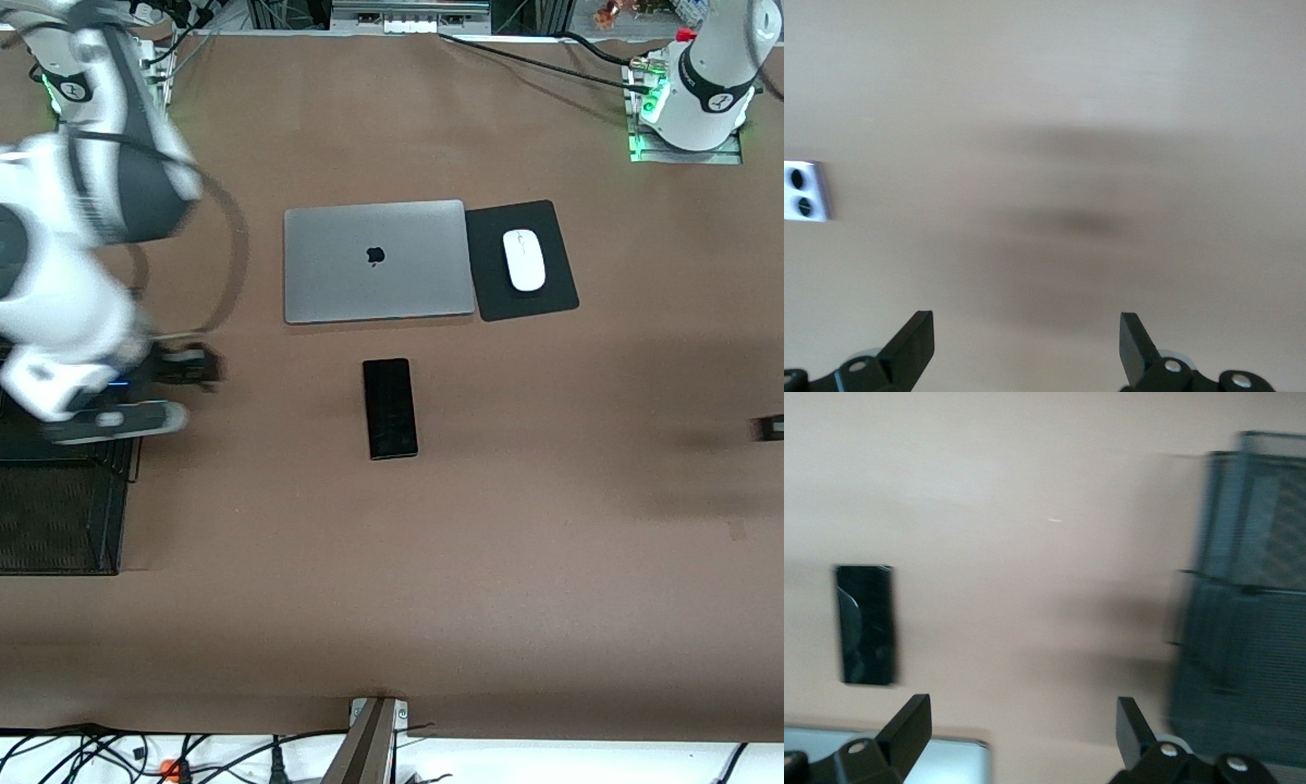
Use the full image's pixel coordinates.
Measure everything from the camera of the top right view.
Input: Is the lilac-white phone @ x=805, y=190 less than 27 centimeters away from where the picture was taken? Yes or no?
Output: No.
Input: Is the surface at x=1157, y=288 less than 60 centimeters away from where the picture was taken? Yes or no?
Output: Yes.
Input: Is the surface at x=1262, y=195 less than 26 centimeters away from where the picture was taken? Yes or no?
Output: No.
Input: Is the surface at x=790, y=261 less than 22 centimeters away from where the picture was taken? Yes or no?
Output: No.
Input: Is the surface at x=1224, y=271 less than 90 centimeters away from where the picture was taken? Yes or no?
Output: Yes.
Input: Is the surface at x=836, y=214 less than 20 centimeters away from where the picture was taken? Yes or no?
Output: No.
